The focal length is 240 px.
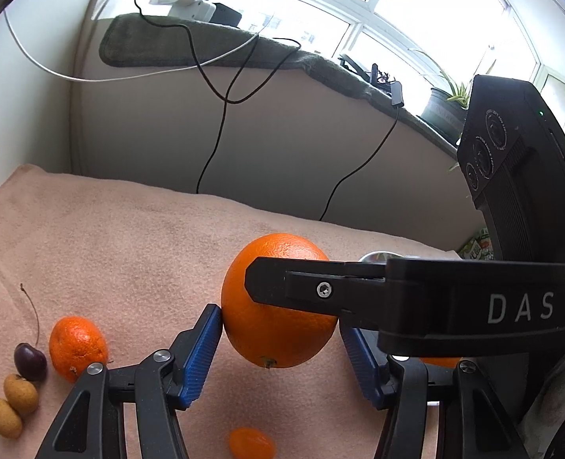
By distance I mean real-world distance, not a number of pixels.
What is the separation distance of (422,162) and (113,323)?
0.567 metres

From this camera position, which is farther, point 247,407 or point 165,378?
point 247,407

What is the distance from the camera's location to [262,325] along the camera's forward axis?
0.317ft

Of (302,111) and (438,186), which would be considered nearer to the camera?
(302,111)

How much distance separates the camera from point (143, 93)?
0.884ft

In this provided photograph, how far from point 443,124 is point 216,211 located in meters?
0.557

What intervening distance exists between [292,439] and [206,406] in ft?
0.198

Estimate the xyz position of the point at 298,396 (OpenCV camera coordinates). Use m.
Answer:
(0.012, 0.116, 0.139)

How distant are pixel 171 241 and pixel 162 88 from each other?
23.8 cm

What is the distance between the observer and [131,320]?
0.132 metres

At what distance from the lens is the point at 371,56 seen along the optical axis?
92.4 cm

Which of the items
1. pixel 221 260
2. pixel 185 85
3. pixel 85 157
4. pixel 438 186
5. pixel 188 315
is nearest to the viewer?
pixel 188 315

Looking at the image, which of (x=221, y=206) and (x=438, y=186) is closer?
(x=221, y=206)

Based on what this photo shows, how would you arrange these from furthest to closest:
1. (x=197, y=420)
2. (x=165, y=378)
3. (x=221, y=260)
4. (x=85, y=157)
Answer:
1. (x=85, y=157)
2. (x=221, y=260)
3. (x=197, y=420)
4. (x=165, y=378)

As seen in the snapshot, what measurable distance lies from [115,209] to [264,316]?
0.189 metres

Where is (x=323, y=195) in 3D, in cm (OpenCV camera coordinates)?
(7.7, -6.5, 45.3)

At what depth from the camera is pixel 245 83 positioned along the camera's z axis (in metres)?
0.296

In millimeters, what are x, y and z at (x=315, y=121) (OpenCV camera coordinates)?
(52, -171, 355)

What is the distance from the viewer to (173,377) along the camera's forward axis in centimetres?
6.4

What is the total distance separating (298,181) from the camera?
1.387ft

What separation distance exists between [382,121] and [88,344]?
47.3 centimetres

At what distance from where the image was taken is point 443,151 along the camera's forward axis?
17.25 inches

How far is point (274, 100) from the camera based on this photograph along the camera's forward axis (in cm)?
32.1
